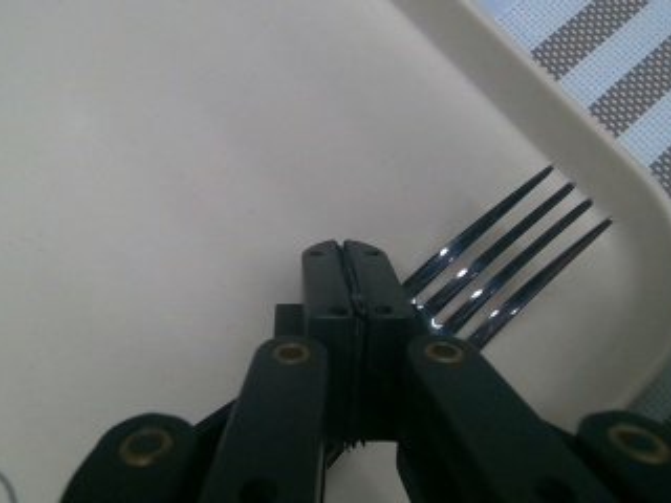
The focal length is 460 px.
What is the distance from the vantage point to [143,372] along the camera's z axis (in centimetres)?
10.9

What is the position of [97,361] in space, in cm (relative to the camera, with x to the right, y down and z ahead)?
(-5.9, 2.7, 10.9)

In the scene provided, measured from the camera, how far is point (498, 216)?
0.12 metres

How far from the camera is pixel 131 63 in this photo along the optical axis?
12.5cm

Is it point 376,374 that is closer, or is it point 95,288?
point 376,374

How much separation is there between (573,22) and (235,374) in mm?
142

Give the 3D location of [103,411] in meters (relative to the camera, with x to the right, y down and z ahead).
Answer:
(-0.056, 0.039, 0.106)

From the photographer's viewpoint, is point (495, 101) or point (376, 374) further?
point (495, 101)

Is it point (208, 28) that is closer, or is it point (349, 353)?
point (349, 353)

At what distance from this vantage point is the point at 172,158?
4.73 inches

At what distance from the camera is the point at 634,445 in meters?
0.06

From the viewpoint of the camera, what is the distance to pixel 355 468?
10.4 centimetres

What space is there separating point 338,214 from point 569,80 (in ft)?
0.26

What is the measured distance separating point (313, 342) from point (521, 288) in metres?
0.07

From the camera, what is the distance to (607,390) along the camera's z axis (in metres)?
0.10

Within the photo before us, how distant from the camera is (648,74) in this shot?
14.0cm

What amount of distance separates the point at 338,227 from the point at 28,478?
0.10 meters

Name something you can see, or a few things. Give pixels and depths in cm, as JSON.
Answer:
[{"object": "fork", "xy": [506, 273], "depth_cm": 12.0}]
